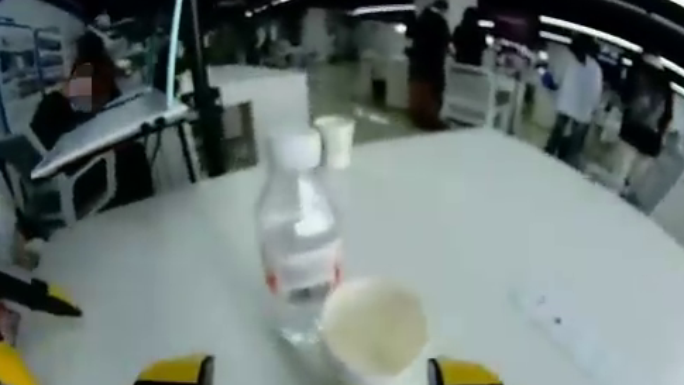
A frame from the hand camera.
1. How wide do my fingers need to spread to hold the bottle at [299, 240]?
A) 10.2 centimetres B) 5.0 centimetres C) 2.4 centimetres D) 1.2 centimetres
B
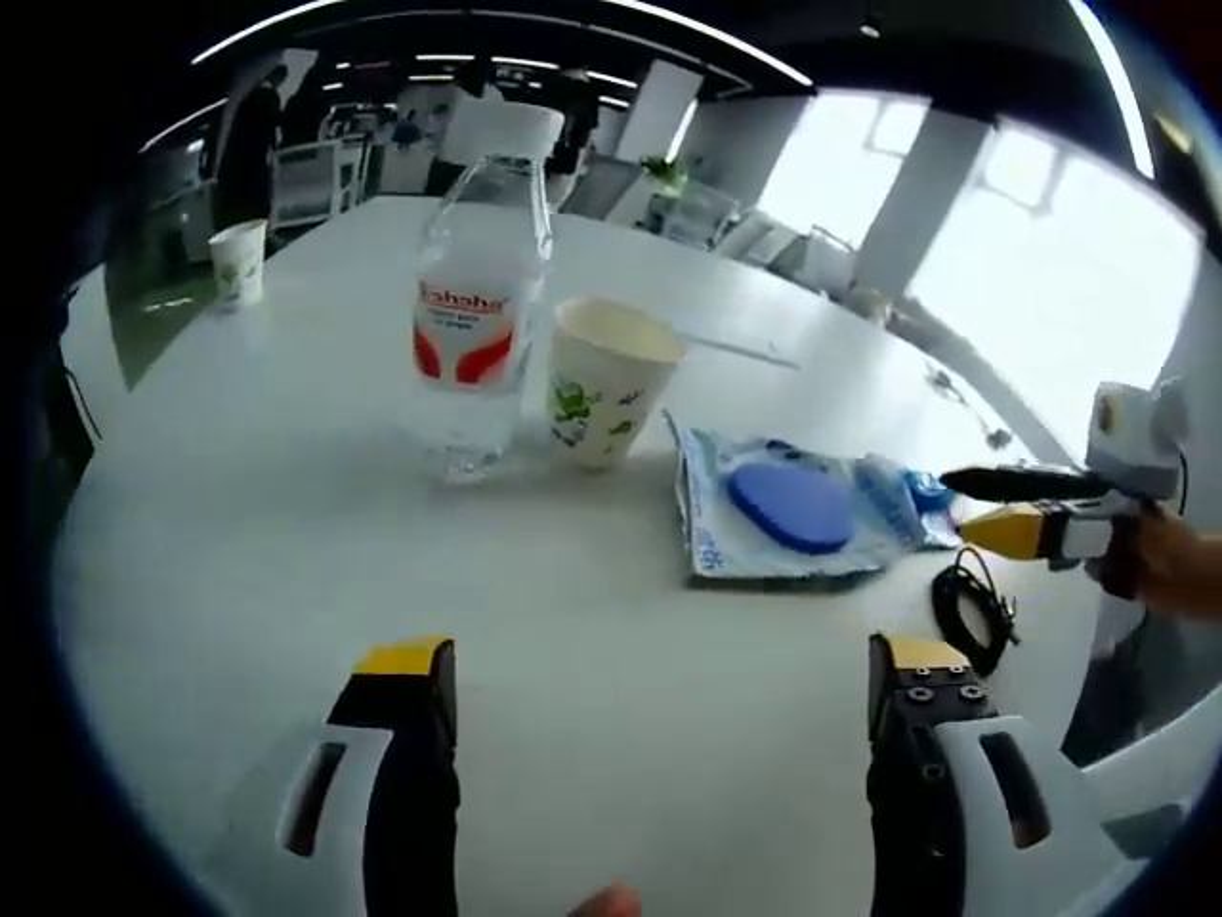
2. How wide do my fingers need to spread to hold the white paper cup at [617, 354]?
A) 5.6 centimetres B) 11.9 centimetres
A
